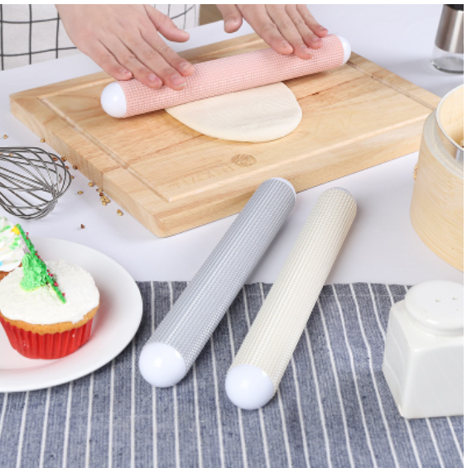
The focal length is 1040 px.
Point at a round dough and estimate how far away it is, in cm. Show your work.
Pixel: (243, 114)
Edge pixels: (172, 116), (300, 111)
Span in pixels = sqrt((300 - 172)^2 + (116 - 111)^2) = 128 px
Actual span ≈ 12.7 cm
Depth = focal length * actual span / span in pixels = 1040 * 12.7 / 128 = 103.2 cm
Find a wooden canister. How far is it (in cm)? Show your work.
Pixel: (441, 180)
Edge pixels: (440, 256), (445, 96)
Span in pixels = sqrt((445 - 440)^2 + (256 - 96)^2) = 160 px
Actual span ≈ 13.6 cm
Depth = focal length * actual span / span in pixels = 1040 * 13.6 / 160 = 88.4 cm
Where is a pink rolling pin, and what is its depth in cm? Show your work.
Pixel: (222, 78)
Edge pixels: (103, 106), (349, 49)
Span in pixels = sqrt((349 - 103)^2 + (106 - 49)^2) = 253 px
Actual span ≈ 26.0 cm
Depth = focal length * actual span / span in pixels = 1040 * 26.0 / 253 = 106.9 cm
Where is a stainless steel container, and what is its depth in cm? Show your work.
Pixel: (450, 40)
Edge pixels: (447, 72), (453, 5)
Span in pixels = sqrt((453 - 447)^2 + (72 - 5)^2) = 67 px
Actual span ≈ 7.5 cm
Depth = focal length * actual span / span in pixels = 1040 * 7.5 / 67 = 116.4 cm
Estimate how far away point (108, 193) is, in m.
0.979
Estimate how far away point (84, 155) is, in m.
0.993
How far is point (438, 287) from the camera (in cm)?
75.0
